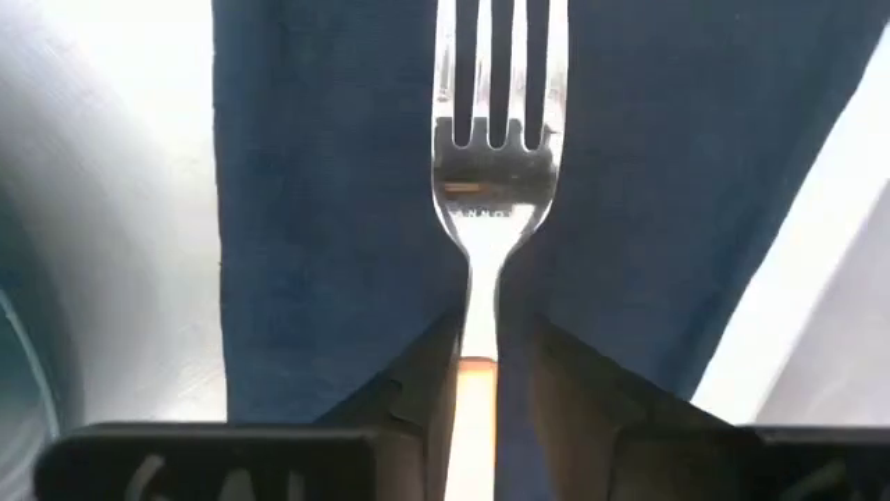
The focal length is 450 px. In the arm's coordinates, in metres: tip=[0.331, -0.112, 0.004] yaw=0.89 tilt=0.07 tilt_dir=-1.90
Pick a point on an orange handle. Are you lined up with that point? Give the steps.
Orange handle: at (476, 383)
Spot straight below the gripper: (491, 329)
Gap right in the picture ≈ -0.004 m
Gap up in the picture ≈ -0.013 m
Picture right, in the arm's axes = (cos(yaw), sin(yaw)) = (cos(0.89), sin(0.89)) = (0.629, 0.777)
Picture up, in the arm's axes = (-sin(yaw), cos(yaw)) = (-0.777, 0.629)
Move = gap right × picture right + gap up × picture up = -0.004 × (0.629, 0.777) + (-0.013) × (-0.777, 0.629) = (0.008, -0.011) m
New position = tip + move = (0.331, -0.112) + (0.008, -0.011) = (0.339, -0.123) m
Distance to move = √(0.008² + (-0.011)²) = 0.014 m
Lined up (within 0.02 m)? 0.014 < 0.02, so yes
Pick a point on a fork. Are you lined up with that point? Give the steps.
Fork: at (497, 170)
Spot straight below the gripper: (491, 329)
Gap right in the picture ≈ 0.000 m
Gap up in the picture ≈ 0.038 m
Picture right, in the arm's axes = (cos(yaw), sin(yaw)) = (cos(0.89), sin(0.89)) = (0.629, 0.777)
Picture up, in the arm's axes = (-sin(yaw), cos(yaw)) = (-0.777, 0.629)
Move = gap right × picture right + gap up × picture up = 0.000 × (0.629, 0.777) + 0.038 × (-0.777, 0.629) = (-0.030, 0.024) m
New position = tip + move = (0.331, -0.112) + (-0.030, 0.024) = (0.301, -0.088) m
Distance to move = √((-0.030)² + 0.024²) = 0.038 m
Lined up (within 0.02 m)? 0.038 ≥ 0.02, so no
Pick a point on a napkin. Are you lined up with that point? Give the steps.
Napkin: at (321, 209)
Spot straight below the gripper: (491, 329)
Gap right in the picture ≈ -0.040 m
Gap up in the picture ≈ 0.028 m
Picture right, in the arm's axes = (cos(yaw), sin(yaw)) = (cos(0.89), sin(0.89)) = (0.629, 0.777)
Picture up, in the arm's axes = (-sin(yaw), cos(yaw)) = (-0.777, 0.629)
Move = gap right × picture right + gap up × picture up = -0.040 × (0.629, 0.777) + 0.028 × (-0.777, 0.629) = (-0.047, -0.013) m
New position = tip + move = (0.331, -0.112) + (-0.047, -0.013) = (0.284, -0.125) m
Distance to move = √((-0.047)² + (-0.013)²) = 0.049 m
Lined up (within 0.02 m)? 0.049 ≥ 0.02, so no
